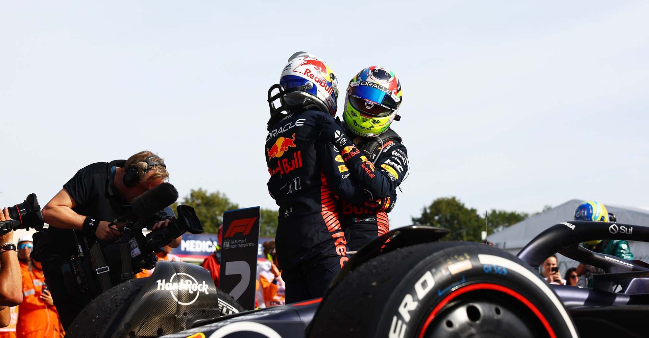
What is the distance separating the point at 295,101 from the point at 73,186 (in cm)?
168

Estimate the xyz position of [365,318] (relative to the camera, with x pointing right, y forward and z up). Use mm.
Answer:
(99, 1531, -359)

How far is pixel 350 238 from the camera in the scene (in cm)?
346

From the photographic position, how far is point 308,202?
3283mm

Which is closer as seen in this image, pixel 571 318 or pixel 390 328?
pixel 390 328

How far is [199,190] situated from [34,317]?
57.9 metres

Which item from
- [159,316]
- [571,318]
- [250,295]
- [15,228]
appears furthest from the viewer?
[250,295]

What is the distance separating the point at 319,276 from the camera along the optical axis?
126 inches

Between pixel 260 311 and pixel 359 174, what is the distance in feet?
4.09

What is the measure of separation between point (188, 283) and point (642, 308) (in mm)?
1838

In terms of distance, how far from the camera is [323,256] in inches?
126

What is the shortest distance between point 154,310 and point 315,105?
1.48m

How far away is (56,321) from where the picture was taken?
7.23m

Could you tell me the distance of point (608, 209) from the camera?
16812mm

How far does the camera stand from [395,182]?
3.44m

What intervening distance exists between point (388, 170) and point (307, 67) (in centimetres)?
76

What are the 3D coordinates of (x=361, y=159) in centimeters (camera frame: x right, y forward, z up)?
(19, 330, 5)

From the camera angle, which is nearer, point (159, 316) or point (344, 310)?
point (344, 310)

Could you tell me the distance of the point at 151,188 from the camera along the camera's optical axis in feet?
14.1

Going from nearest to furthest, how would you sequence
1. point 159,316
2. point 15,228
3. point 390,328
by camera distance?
point 390,328
point 159,316
point 15,228

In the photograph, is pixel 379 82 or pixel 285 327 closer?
pixel 285 327

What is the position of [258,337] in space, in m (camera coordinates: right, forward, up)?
(-0.20, 1.89, -0.50)

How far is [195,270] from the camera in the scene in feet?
9.73
